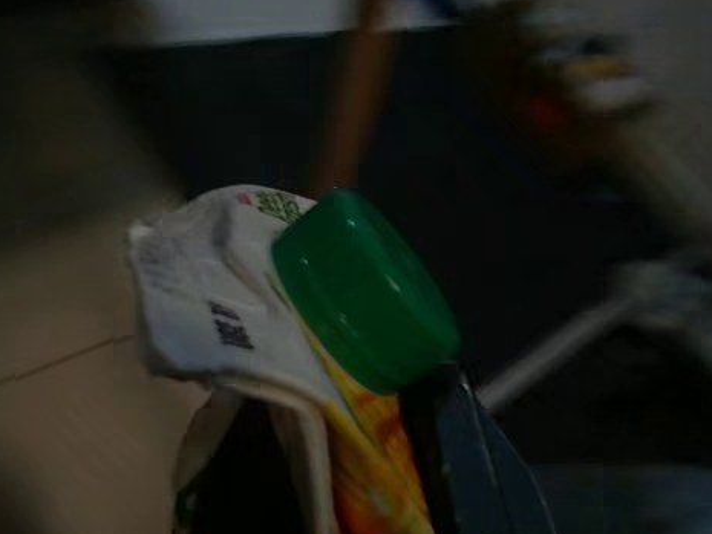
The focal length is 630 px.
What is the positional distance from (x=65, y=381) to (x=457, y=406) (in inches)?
33.67

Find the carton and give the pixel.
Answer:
[221,302]

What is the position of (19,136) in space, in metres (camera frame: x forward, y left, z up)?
(0.958, 0.533, 0.207)

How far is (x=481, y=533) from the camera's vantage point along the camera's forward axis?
0.063 metres

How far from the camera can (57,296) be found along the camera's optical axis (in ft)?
2.781

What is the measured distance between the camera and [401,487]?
0.219 ft

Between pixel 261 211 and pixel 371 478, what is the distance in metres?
0.036

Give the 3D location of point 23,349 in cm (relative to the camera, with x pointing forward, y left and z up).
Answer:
(81.2, 44.9, -11.1)

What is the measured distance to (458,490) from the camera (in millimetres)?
66

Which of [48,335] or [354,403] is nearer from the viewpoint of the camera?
[354,403]

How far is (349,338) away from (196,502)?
25 mm

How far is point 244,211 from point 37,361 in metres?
0.856

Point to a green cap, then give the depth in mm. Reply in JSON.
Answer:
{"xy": [362, 286], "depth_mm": 73}

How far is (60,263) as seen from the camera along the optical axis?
86.9 centimetres

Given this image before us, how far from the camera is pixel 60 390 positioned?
811mm

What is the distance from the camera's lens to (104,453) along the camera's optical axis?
2.631 feet

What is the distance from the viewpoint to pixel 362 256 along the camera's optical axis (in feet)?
0.243
